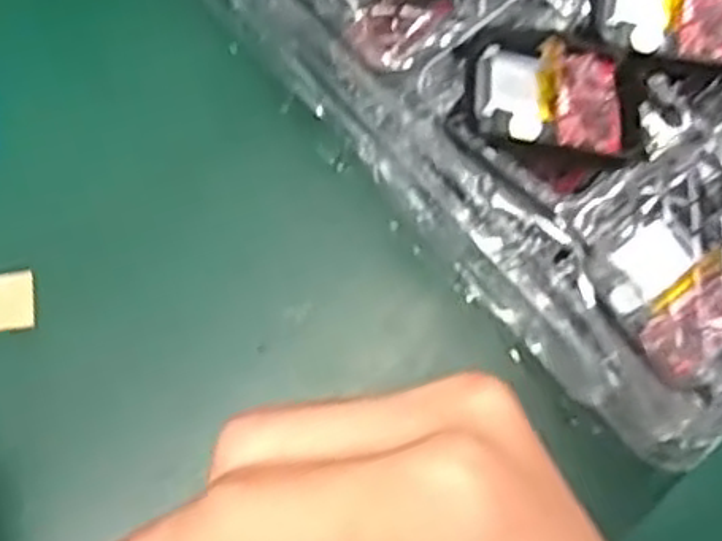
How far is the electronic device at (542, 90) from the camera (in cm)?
24.0
